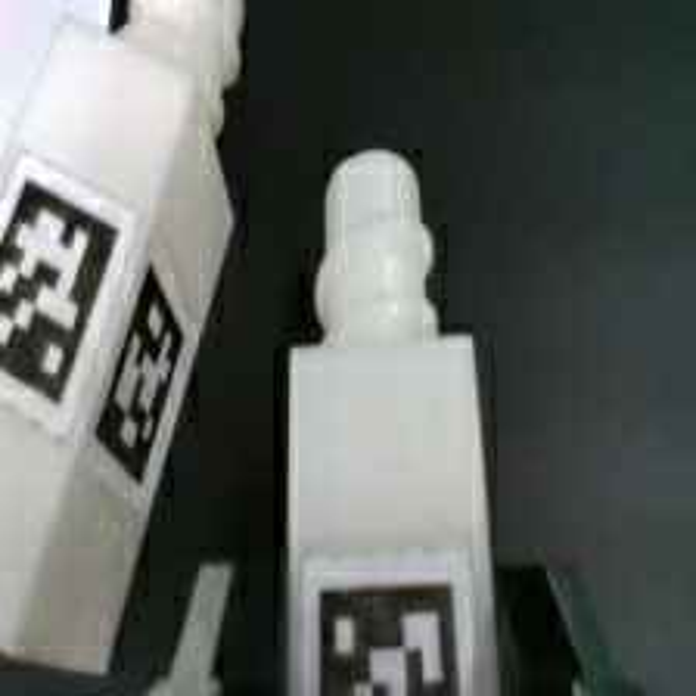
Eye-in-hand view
The distance from the camera to the surface at (91, 567) is 0.09 m.
From where the picture was taken, the surface at (663, 194) is about 0.12 m away.
The surface at (654, 197) lies at roughly 0.12 m from the camera.
In camera coordinates, the surface at (355, 73) has a depth of 0.13 m.
The straight-line distance between the surface at (315, 265) and the surface at (654, 197) is 0.08 m.
Between the surface at (355, 73) and the surface at (619, 122), the distance is 0.07 m.
